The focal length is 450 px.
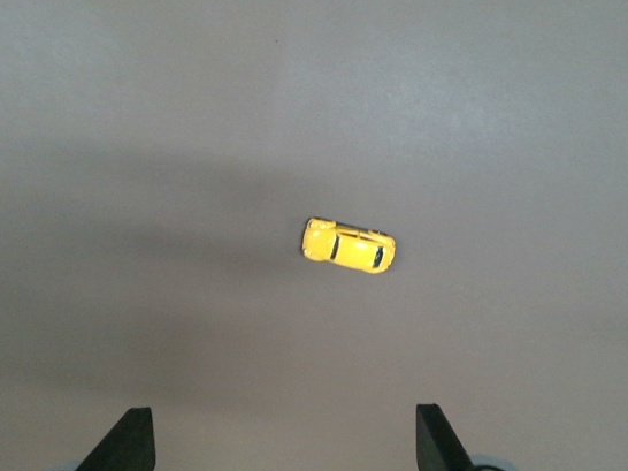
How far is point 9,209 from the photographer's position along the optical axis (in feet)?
1.792

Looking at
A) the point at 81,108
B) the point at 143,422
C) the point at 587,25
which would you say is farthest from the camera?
the point at 81,108

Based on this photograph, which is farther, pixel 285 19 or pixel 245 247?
pixel 245 247

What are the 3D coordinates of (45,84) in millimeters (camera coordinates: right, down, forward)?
(-309, -173, 514)

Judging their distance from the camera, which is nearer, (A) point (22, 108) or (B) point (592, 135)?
(B) point (592, 135)

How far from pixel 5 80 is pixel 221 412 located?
1.584ft

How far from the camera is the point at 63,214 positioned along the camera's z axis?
0.544 m

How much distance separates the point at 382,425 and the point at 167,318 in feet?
1.030

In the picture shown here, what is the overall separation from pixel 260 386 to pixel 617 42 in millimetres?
568

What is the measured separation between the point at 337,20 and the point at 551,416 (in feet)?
1.797

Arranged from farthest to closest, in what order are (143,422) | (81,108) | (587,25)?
(81,108), (587,25), (143,422)

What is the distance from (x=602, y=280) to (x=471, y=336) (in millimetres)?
166

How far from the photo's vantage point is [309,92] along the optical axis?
498 millimetres

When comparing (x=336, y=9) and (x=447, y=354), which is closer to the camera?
(x=336, y=9)

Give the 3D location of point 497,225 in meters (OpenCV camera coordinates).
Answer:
(0.213, -0.012, 0.515)

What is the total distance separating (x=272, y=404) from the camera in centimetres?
58.3

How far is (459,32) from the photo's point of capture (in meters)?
0.474

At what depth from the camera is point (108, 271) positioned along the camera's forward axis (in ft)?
1.822

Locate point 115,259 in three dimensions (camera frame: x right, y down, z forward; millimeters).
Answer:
(-247, 30, 552)

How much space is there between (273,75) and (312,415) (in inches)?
16.78

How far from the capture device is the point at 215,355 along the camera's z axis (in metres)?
0.572

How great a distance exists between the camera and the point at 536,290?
1.735 ft

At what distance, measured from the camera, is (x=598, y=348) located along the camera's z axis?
1.769ft
